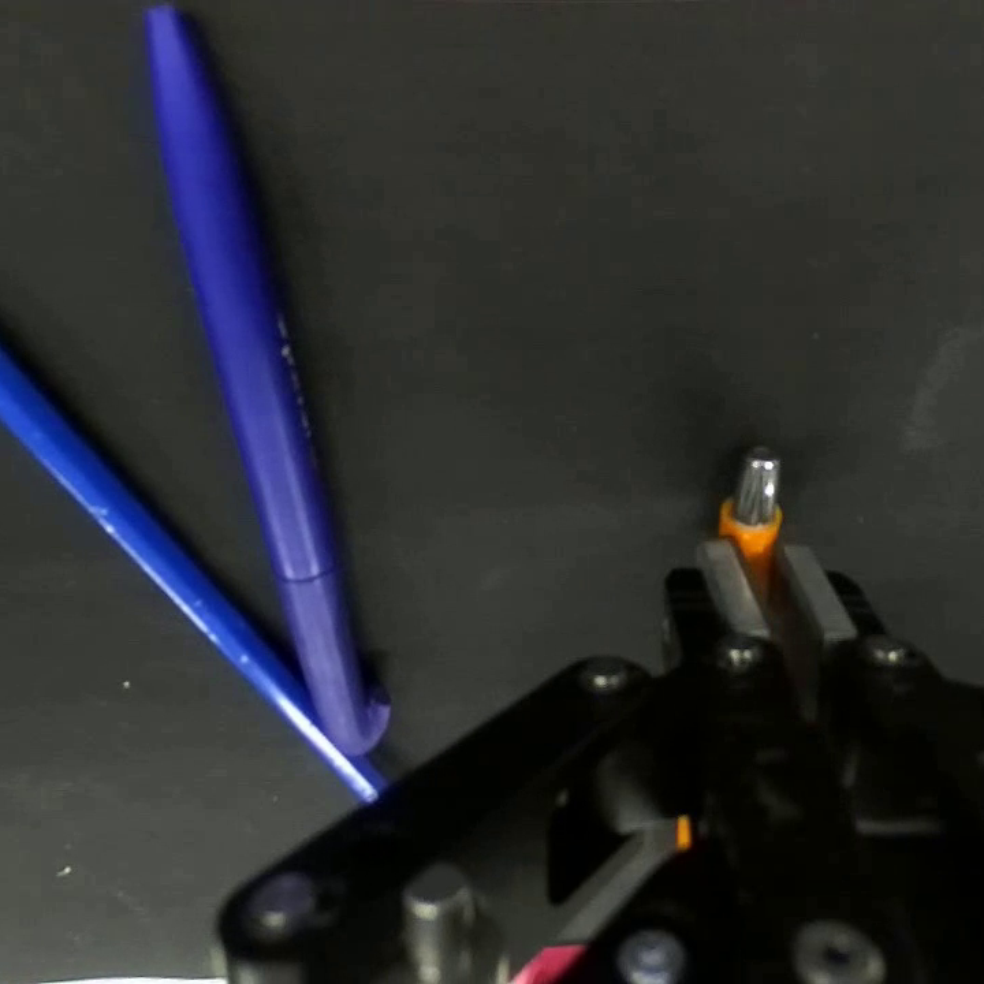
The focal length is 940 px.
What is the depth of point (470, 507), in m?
0.169
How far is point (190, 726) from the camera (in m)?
0.205
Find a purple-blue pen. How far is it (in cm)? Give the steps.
Pixel: (208, 175)
Opposite edges: (224, 389), (294, 371)
Size in pixels = √((294 − 224)² + (389 − 371)²) = 72 px
Real size ≈ 1.0 cm
Distance from the camera = focal length × real size / size in pixels = 940 × 1.0 / 72 = 13.1 cm
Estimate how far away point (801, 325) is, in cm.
14.9
